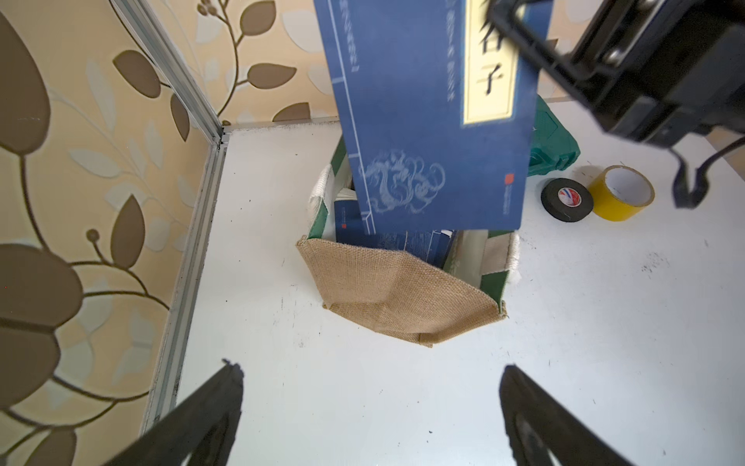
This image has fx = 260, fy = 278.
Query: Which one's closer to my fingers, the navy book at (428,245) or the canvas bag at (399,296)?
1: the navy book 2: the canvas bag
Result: 2: the canvas bag
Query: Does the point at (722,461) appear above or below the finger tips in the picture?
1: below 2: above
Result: 1: below
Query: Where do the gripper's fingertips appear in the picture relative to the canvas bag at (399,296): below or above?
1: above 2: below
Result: 2: below
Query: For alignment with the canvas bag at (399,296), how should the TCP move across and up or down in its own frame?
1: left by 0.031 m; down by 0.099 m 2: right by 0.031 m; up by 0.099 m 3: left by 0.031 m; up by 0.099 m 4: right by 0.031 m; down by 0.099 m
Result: 4: right by 0.031 m; down by 0.099 m
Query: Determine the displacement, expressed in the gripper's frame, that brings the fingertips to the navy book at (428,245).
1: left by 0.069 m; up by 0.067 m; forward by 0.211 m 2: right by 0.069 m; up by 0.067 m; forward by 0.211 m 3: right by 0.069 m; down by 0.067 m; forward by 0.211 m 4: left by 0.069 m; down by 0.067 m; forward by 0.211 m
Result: 3: right by 0.069 m; down by 0.067 m; forward by 0.211 m
